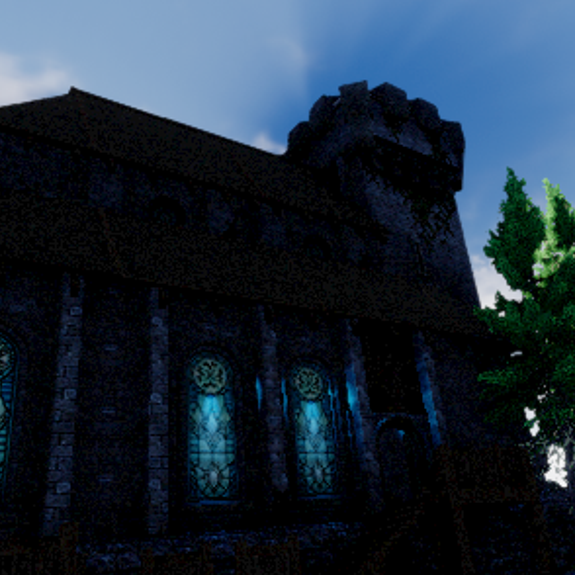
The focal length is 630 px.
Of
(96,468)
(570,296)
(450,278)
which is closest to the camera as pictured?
(96,468)

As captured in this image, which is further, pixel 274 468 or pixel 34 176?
pixel 34 176

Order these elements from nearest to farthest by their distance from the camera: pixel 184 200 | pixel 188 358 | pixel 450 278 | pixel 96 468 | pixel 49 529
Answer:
pixel 49 529 → pixel 96 468 → pixel 188 358 → pixel 184 200 → pixel 450 278

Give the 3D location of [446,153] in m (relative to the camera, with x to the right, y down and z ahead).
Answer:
(8.47, -7.10, 31.82)

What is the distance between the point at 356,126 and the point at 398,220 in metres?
4.94

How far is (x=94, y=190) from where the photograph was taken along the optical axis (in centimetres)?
2071

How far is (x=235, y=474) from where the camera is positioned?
15.9m

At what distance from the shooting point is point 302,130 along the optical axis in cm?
3276

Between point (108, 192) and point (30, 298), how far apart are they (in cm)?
654

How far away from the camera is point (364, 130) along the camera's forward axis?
29.0 meters

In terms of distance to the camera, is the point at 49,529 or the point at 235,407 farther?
the point at 235,407

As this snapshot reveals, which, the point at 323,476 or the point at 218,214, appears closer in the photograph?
the point at 323,476

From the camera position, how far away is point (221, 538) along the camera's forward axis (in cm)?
1452

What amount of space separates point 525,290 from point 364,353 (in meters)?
6.01

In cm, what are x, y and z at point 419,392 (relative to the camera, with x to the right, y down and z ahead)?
(440, 338, 2010)

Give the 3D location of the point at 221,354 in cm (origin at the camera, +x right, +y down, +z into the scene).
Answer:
(-160, 175, 1708)

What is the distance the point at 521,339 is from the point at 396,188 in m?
11.9

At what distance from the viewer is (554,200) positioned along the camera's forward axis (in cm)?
2643

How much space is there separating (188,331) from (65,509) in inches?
203

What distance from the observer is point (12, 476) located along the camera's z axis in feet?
44.4

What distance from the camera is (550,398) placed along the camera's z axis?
1888cm

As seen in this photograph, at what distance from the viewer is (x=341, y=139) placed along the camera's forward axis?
30087 millimetres

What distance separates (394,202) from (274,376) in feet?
46.9
